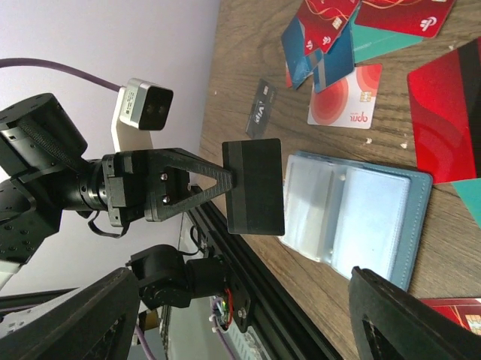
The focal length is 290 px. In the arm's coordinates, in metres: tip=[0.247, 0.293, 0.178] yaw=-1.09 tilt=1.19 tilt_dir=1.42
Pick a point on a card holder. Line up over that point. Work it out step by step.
Card holder: pixel (349, 219)
Where the gripper would land: right of the image
Offset right in the image ≈ -0.101 m
Offset up in the image ≈ 0.023 m
Image right, in the arm's axes = (cos(yaw), sin(yaw)) = (cos(-1.09), sin(-1.09)) = (0.462, -0.887)
Image up, in the arm's axes = (-sin(yaw), cos(yaw)) = (0.887, 0.462)
Move = offset right * image right + offset up * image up = -0.101 * (0.462, -0.887) + 0.023 * (0.887, 0.462) = (-0.026, 0.100) m
Goal = tip + move = (0.247, 0.293) + (-0.026, 0.100) = (0.221, 0.393) m
Length of the move = sqrt((-0.026)^2 + 0.100^2) = 0.103 m
Lined up before moving (within 0.02 m)? 0.103 >= 0.02, so no
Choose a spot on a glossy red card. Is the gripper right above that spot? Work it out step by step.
Glossy red card: pixel (422, 18)
Where the gripper would land: right of the image
Offset right in the image ≈ -0.026 m
Offset up in the image ≈ 0.167 m
Image right, in the arm's axes = (cos(yaw), sin(yaw)) = (cos(-1.09), sin(-1.09)) = (0.462, -0.887)
Image up, in the arm's axes = (-sin(yaw), cos(yaw)) = (0.887, 0.462)
Move = offset right * image right + offset up * image up = -0.026 * (0.462, -0.887) + 0.167 * (0.887, 0.462) = (0.136, 0.100) m
Goal = tip + move = (0.247, 0.293) + (0.136, 0.100) = (0.383, 0.393) m
Length of the move = sqrt(0.136^2 + 0.100^2) = 0.169 m
Lined up (within 0.02 m)? 0.169 >= 0.02, so no
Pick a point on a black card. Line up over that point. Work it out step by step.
Black card: pixel (266, 93)
Where the gripper would land: right of the image
Offset right in the image ≈ -0.241 m
Offset up in the image ≈ 0.198 m
Image right, in the arm's axes = (cos(yaw), sin(yaw)) = (cos(-1.09), sin(-1.09)) = (0.462, -0.887)
Image up, in the arm's axes = (-sin(yaw), cos(yaw)) = (0.887, 0.462)
Move = offset right * image right + offset up * image up = -0.241 * (0.462, -0.887) + 0.198 * (0.887, 0.462) = (0.064, 0.305) m
Goal = tip + move = (0.247, 0.293) + (0.064, 0.305) = (0.311, 0.598) m
Length of the move = sqrt(0.064^2 + 0.305^2) = 0.312 m
Lined up before moving (within 0.02 m)? 0.312 >= 0.02, so no
